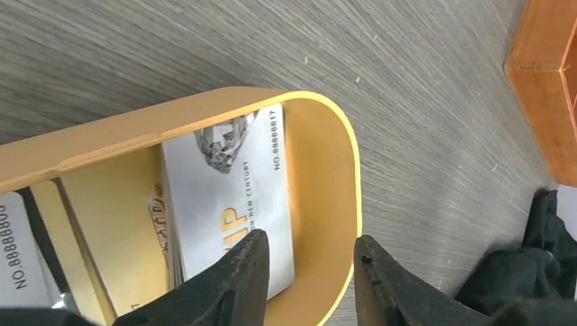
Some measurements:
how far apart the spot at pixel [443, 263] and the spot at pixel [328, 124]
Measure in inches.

Roughly 10.8 in.

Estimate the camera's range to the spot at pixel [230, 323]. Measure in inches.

Roughly 3.3 in.

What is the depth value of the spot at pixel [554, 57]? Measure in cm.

Roughly 35.7 cm.

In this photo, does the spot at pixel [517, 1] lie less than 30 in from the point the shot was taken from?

Yep.

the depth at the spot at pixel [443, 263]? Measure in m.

Roughly 0.374 m.

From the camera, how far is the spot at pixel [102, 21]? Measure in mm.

Roughly 140 mm.

